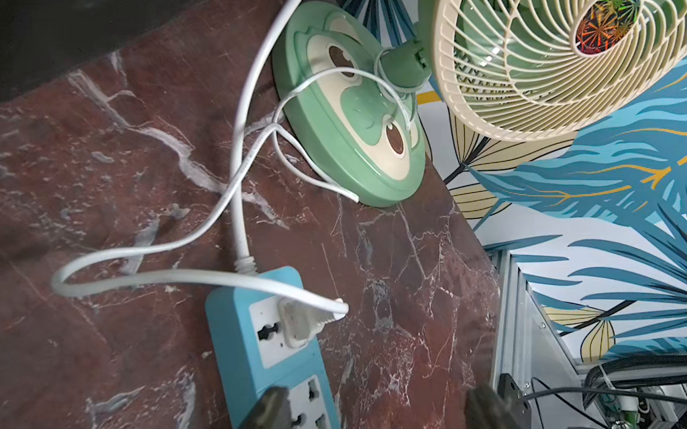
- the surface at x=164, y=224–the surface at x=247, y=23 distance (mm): 190
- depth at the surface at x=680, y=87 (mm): 387
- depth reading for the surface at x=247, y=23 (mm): 322
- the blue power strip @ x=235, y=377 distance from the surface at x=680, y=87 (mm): 534
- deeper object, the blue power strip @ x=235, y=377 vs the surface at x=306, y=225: surface at x=306, y=225
